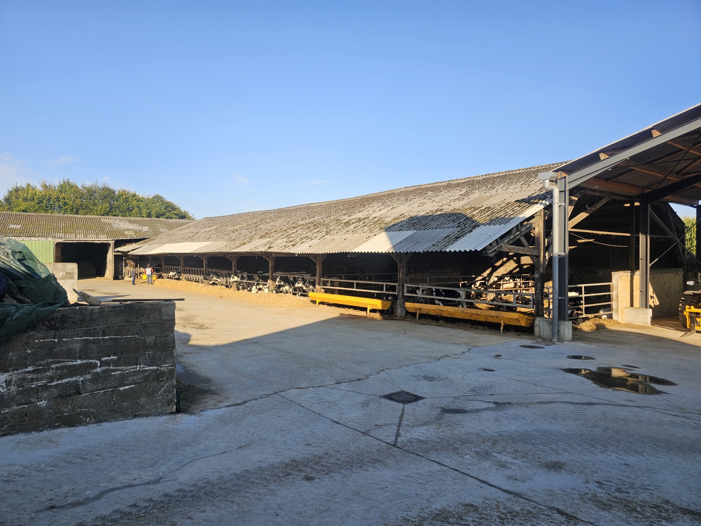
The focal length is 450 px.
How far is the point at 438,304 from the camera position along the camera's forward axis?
15.7 metres

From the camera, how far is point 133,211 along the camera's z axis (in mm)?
74062

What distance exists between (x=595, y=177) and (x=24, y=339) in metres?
13.8

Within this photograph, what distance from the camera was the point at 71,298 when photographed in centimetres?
1102

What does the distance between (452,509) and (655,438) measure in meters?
3.21

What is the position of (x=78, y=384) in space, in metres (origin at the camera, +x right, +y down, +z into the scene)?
(-3.17, 1.42, 5.21)

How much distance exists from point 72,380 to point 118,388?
0.53 meters

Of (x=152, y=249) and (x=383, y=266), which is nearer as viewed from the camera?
(x=383, y=266)

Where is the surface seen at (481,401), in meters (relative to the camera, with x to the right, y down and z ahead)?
(1.94, 2.06, 6.62)

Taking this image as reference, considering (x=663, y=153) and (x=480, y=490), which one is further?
(x=663, y=153)

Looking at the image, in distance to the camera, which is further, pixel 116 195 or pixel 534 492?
pixel 116 195

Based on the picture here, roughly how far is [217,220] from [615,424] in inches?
1497

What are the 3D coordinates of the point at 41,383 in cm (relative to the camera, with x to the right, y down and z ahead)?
(-343, 134, 496)

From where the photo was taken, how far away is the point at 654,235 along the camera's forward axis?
15906 millimetres

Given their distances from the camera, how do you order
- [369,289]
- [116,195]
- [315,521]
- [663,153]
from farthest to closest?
[116,195], [369,289], [663,153], [315,521]

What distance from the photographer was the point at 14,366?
4.79 m

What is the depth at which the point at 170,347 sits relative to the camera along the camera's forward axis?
5.89m

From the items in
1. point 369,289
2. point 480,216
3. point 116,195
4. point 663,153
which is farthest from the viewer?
point 116,195

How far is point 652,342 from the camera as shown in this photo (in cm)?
1177

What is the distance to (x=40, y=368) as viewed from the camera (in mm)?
4953

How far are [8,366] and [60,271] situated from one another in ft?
29.5

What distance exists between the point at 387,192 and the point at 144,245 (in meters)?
20.6

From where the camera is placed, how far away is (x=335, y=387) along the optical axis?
7.34 meters
